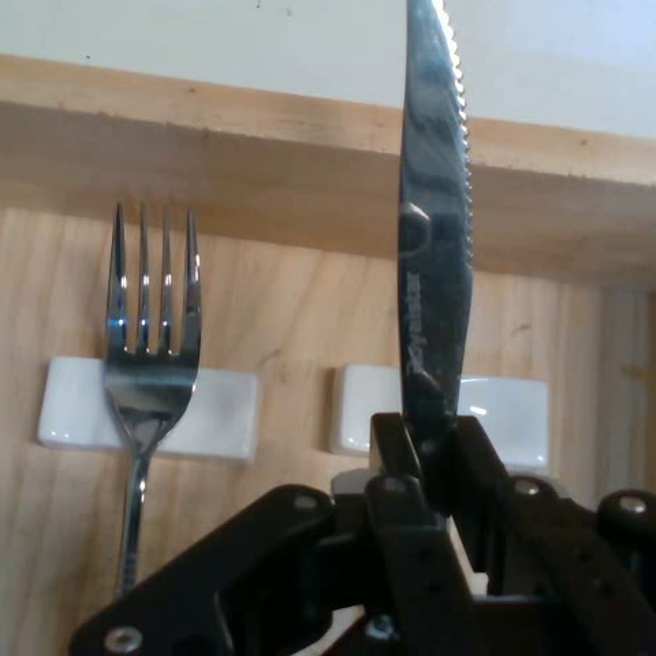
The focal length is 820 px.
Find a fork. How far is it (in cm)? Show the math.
Pixel: (152, 361)
Edge pixels: (105, 398), (188, 403)
Span in the image = √((188 - 105)² + (403 - 398)²) = 83 px
Real span ≈ 2.8 cm
Depth = focal length · real span / span in the image = 820 · 2.8 / 83 = 27.7 cm
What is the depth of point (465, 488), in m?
0.158
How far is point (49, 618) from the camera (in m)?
0.282
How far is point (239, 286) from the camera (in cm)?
31.6
